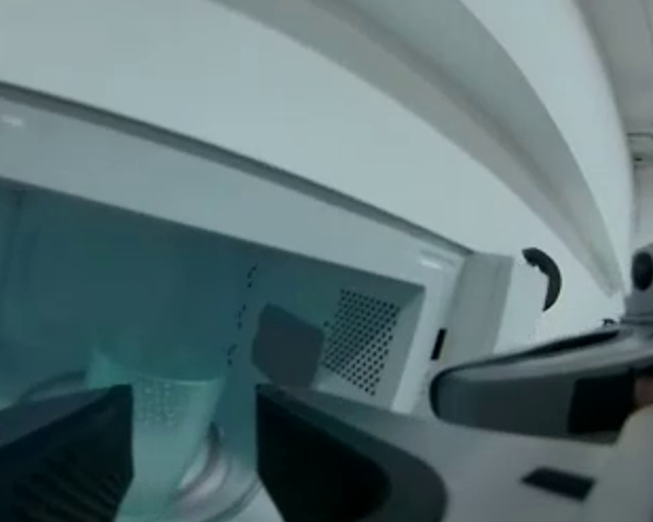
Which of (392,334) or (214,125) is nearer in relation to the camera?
(392,334)

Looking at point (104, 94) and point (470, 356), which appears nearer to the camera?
point (470, 356)

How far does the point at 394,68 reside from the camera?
0.59m

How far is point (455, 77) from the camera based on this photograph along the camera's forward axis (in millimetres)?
716

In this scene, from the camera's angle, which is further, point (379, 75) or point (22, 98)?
point (379, 75)

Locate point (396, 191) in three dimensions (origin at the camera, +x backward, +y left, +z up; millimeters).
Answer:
(-624, -135, 129)

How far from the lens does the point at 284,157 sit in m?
0.46

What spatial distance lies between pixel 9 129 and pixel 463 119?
0.89 metres

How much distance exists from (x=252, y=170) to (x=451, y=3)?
0.61m

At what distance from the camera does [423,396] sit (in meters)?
0.22

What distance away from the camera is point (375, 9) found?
1.742ft

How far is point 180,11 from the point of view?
0.33 metres

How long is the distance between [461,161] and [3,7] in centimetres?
91.4

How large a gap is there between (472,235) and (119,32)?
856 millimetres

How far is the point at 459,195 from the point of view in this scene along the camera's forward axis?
0.78 meters

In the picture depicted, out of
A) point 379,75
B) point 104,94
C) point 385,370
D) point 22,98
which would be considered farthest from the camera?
point 379,75

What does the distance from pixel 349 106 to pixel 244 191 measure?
47.4cm

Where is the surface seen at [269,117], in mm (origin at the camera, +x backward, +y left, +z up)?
(-432, 73, 208)

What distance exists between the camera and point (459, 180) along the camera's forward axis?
2.533 feet

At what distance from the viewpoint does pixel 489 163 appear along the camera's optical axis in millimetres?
870

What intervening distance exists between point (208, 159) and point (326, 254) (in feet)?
0.23

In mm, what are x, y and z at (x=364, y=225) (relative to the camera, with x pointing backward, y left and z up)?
(-167, -19, 18)

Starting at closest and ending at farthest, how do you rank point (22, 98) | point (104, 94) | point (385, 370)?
1. point (22, 98)
2. point (385, 370)
3. point (104, 94)
